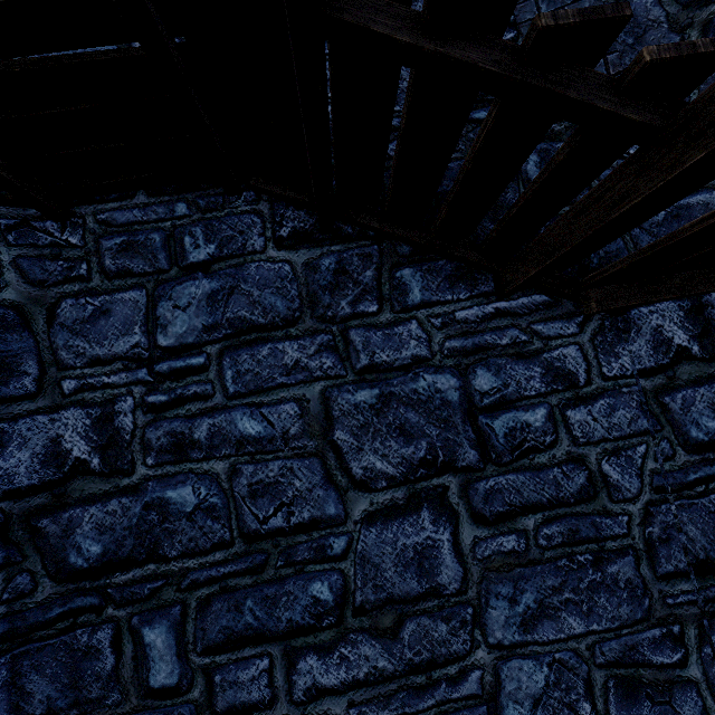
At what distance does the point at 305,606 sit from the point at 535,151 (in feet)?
13.1

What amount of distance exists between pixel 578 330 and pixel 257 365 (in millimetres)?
2521

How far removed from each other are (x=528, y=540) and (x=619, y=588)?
2.38ft

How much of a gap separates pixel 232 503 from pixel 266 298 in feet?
5.03

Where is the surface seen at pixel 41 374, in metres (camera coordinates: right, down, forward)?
(-2.32, 0.13, 2.63)

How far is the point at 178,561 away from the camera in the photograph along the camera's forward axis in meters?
2.52

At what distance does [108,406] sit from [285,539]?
162 cm

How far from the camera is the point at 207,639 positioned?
2459mm

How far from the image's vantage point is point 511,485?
2656mm

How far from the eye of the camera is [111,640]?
8.00 feet

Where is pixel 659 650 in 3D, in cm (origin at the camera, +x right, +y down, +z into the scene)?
(215, 208, 254)

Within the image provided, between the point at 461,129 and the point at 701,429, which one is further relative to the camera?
the point at 701,429

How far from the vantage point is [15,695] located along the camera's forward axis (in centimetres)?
228

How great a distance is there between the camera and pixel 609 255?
292 centimetres

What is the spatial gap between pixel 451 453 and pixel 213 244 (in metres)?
2.45

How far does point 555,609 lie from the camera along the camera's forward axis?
2.55 meters

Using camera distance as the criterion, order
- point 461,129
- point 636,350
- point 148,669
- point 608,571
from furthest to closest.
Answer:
point 636,350 → point 608,571 → point 148,669 → point 461,129

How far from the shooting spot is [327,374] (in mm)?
2719

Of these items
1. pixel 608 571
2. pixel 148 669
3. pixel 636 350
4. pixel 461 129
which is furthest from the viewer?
pixel 636 350

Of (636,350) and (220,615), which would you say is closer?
(220,615)

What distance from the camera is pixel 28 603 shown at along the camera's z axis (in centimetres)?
238

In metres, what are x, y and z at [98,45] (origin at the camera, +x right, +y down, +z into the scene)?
(-1.29, -1.56, 1.79)

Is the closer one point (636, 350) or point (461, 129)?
point (461, 129)
